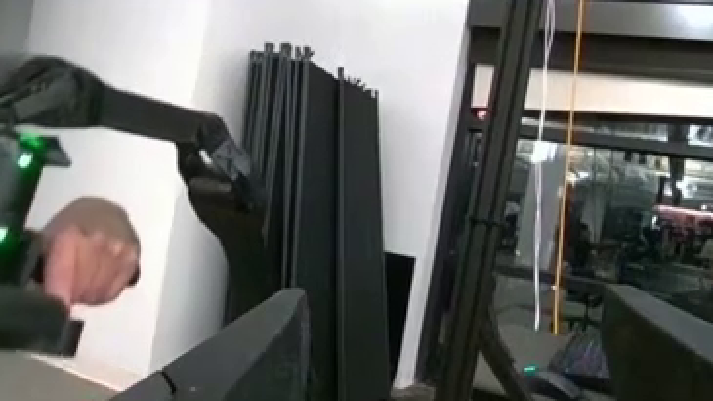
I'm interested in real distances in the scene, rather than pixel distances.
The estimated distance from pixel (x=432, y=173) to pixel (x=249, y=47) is 4.6 ft.
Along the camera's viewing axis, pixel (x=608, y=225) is 12.1 ft out.
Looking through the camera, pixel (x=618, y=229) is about 12.0 ft away.
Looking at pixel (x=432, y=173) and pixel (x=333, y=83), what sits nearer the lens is pixel (x=333, y=83).
